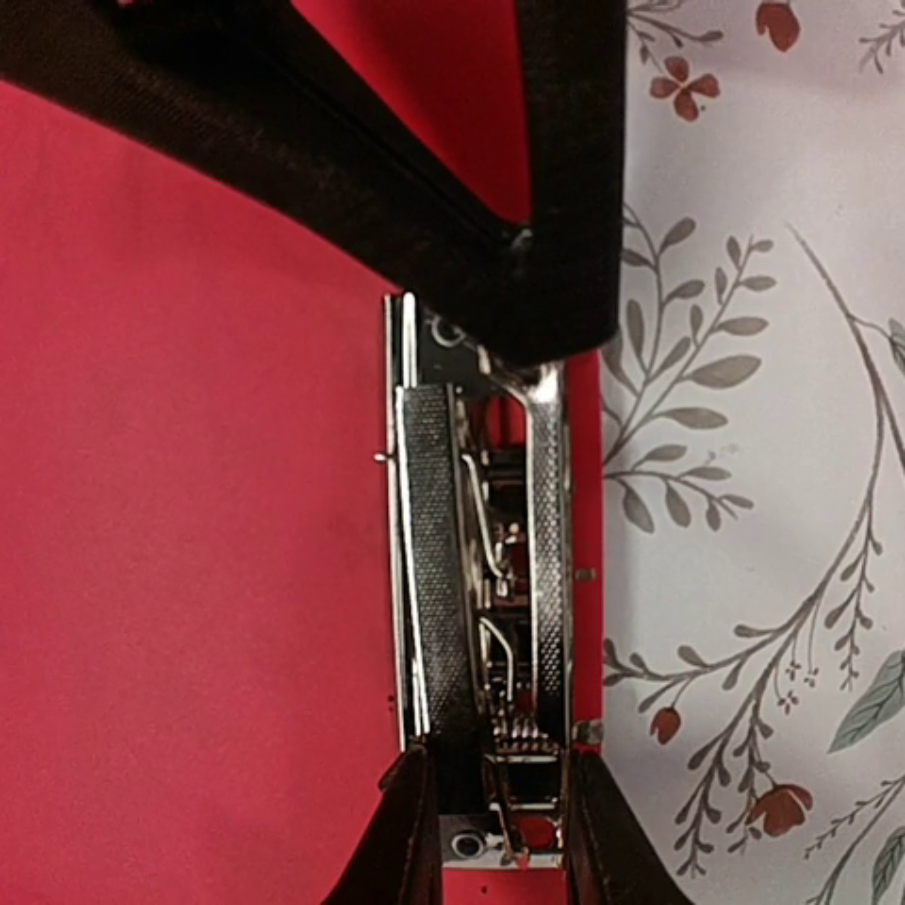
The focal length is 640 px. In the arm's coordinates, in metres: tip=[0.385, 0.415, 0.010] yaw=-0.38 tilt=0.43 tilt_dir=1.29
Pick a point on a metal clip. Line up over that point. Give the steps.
Metal clip: at (477, 428)
Going straight down, the gripper lands at: (504, 778)
Gap right in the picture: about -0.003 m
Gap up in the picture: about 0.055 m
Picture right, in the arm's axes = (cos(yaw), sin(yaw)) = (cos(-0.38), sin(-0.38)) = (0.929, -0.371)
Picture up, in the arm's axes = (-sin(yaw), cos(yaw)) = (0.371, 0.929)
Move = gap right * picture right + gap up * picture up = -0.003 * (0.929, -0.371) + 0.055 * (0.371, 0.929) = (0.018, 0.052) m
Target = tip + move = (0.385, 0.415) + (0.018, 0.052) = (0.403, 0.467) m
Length of the move = sqrt(0.018^2 + 0.052^2) = 0.055 m
Lined up already (within 0.02 m)? 0.055 >= 0.02, so no
